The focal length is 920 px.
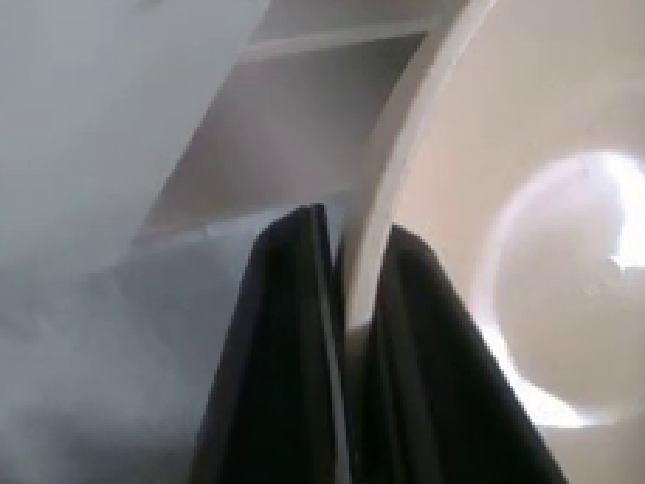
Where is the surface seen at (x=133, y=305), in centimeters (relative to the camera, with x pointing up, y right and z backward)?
(-5.8, -17.2, -82.6)

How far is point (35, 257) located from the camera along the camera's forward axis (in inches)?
25.38

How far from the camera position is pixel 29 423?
76.5cm

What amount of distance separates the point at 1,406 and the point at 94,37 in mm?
480

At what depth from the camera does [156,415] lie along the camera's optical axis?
81.2 centimetres

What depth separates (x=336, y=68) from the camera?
0.851 meters

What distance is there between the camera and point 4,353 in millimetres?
769

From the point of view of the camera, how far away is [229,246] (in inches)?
34.75

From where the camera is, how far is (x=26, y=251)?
0.624 meters

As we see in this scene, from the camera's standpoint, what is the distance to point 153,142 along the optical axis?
514 mm

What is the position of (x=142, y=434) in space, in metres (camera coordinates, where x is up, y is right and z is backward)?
(-0.172, -0.161, -0.803)

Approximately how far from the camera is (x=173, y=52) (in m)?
0.418

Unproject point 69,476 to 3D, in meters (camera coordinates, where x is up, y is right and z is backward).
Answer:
(-0.202, -0.218, -0.769)
